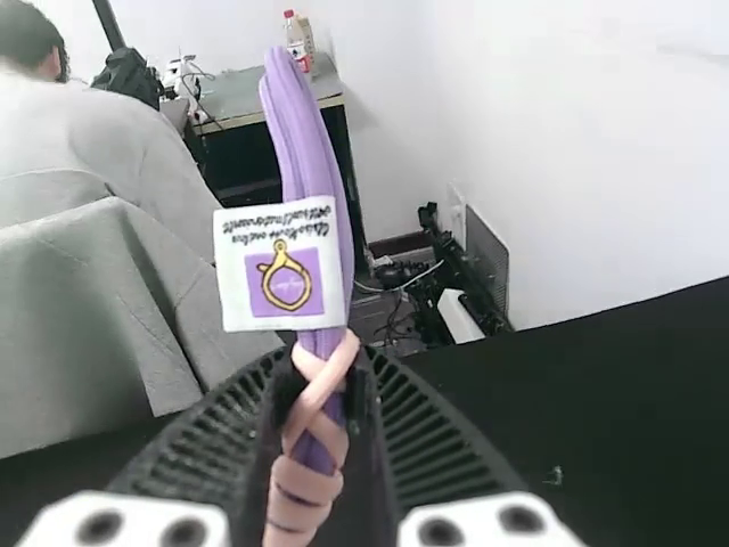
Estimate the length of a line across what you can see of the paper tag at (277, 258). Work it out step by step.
True span ≈ 3.1 cm
Endpoints: (272, 204), (284, 328)
Span in the image = √((284 − 272)² + (328 − 204)²) = 125 px
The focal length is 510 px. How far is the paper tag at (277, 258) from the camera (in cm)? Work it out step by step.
Depth = focal length × true span ÷ span in the image = 510 × 3.1 ÷ 125 = 12.6 cm
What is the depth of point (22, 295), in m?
0.554
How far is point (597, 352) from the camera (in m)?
0.517
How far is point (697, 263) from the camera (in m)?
0.619
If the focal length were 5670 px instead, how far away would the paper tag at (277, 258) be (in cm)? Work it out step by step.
Depth = focal length × true span ÷ span in the image = 5670 × 3.1 ÷ 125 = 140.6 cm
